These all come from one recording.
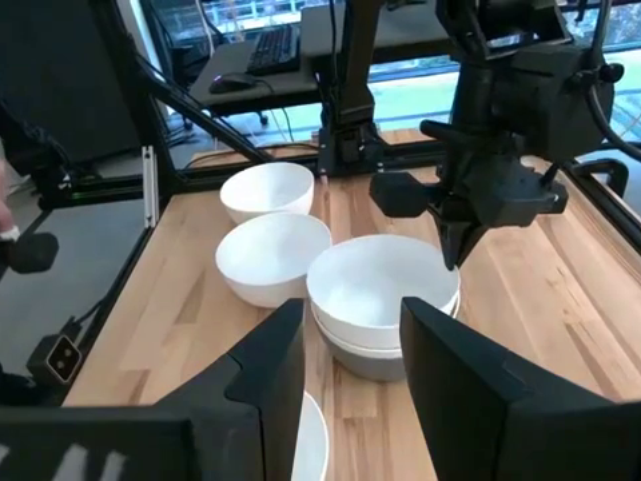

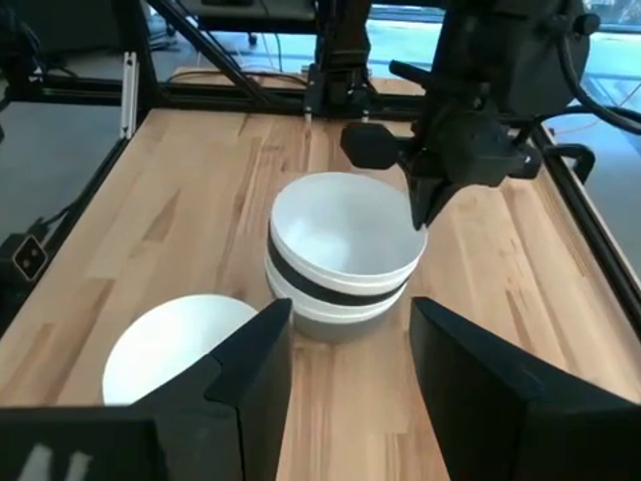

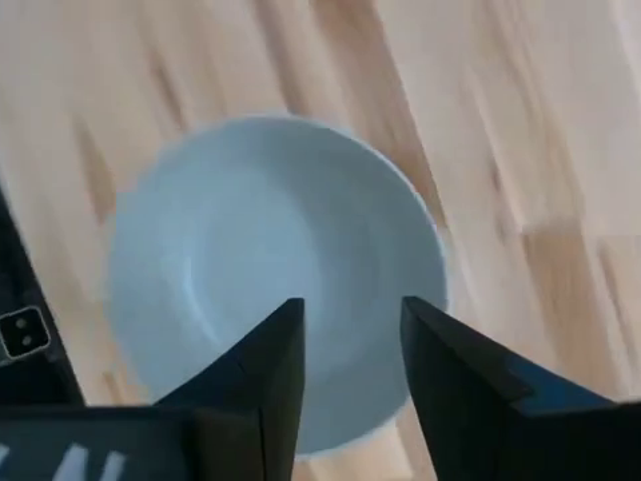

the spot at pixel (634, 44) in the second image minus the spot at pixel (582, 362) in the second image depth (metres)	3.199
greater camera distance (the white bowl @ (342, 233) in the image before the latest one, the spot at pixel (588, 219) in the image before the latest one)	spot at pixel (588, 219) in the image before the latest one
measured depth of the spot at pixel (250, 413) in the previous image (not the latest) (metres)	0.062
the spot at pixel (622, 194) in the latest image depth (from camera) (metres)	0.282
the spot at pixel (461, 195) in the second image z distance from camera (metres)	0.688
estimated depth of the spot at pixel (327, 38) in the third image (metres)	0.315
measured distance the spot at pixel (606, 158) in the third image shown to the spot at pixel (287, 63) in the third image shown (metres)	0.230
